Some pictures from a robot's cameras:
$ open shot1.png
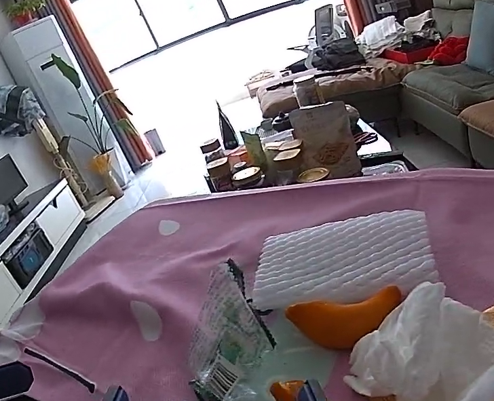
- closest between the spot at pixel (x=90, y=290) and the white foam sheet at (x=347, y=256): the white foam sheet at (x=347, y=256)
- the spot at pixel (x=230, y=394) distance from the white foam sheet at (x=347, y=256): 0.4 ft
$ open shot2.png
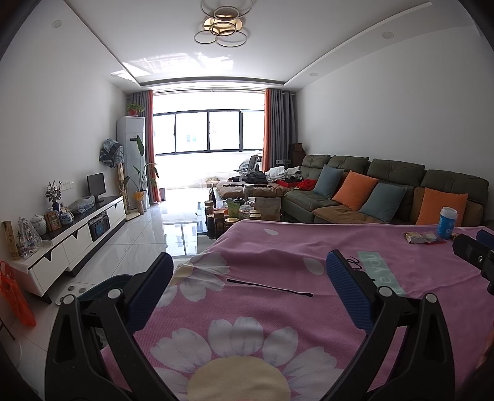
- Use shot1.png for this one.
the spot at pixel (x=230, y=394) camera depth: 0.7 ft
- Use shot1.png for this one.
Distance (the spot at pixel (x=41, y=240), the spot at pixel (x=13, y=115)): 3.9 ft
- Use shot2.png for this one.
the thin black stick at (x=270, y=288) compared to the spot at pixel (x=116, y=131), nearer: the thin black stick at (x=270, y=288)
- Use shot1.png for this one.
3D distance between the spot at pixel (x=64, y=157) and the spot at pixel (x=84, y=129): 1.0 ft
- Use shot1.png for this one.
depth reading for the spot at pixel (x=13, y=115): 9.3 ft
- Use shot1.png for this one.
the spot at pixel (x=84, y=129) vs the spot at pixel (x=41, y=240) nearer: the spot at pixel (x=41, y=240)
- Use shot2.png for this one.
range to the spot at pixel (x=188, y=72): 8.7 ft
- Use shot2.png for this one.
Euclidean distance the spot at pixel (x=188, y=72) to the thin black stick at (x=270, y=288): 11.6 ft
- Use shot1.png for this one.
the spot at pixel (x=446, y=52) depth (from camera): 6.9 ft
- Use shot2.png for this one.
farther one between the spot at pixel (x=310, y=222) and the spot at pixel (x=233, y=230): the spot at pixel (x=310, y=222)
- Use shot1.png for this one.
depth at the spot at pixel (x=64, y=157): 10.3 ft
